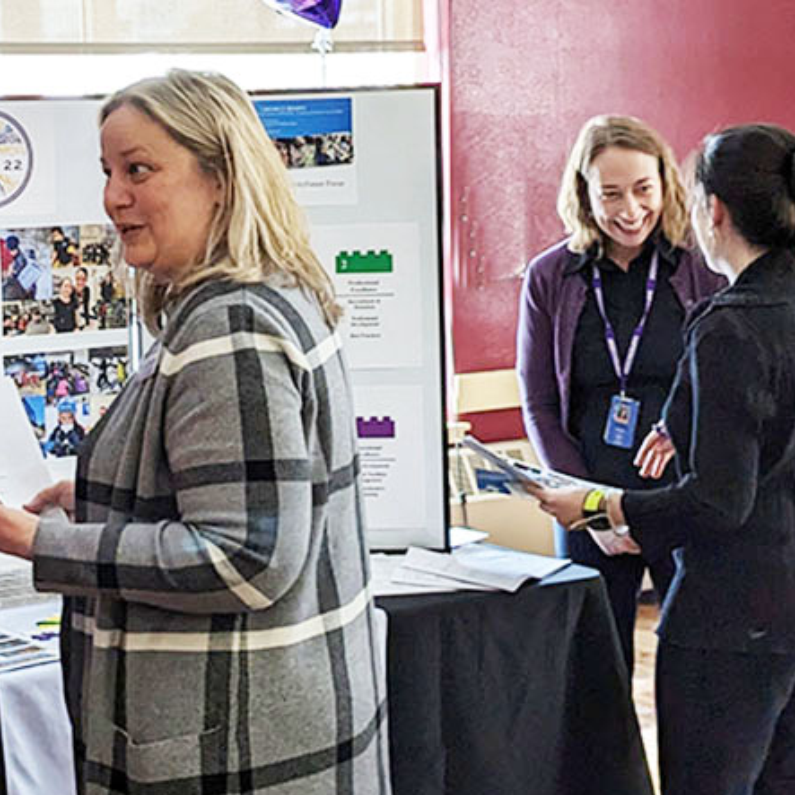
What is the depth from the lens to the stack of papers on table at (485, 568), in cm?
297.7
